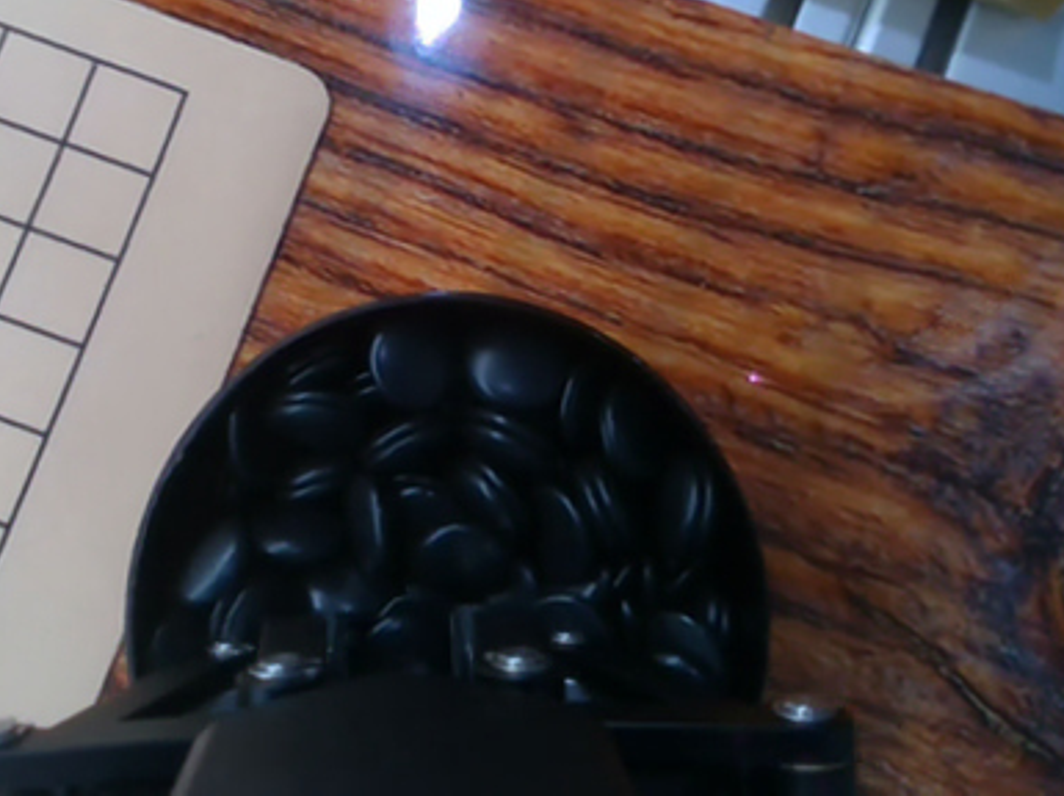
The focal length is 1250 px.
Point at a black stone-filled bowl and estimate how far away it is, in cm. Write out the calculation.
Position in the image: (449, 460)
Endpoints: (161, 477), (744, 503)
Size in the image = √((744 − 161)² + (503 − 477)²) = 584 px
Actual size ≈ 11.8 cm
Depth = focal length × actual size ÷ size in the image = 1250 × 11.8 ÷ 584 = 25.3 cm
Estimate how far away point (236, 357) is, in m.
0.303
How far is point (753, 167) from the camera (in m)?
0.311
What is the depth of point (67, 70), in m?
0.311
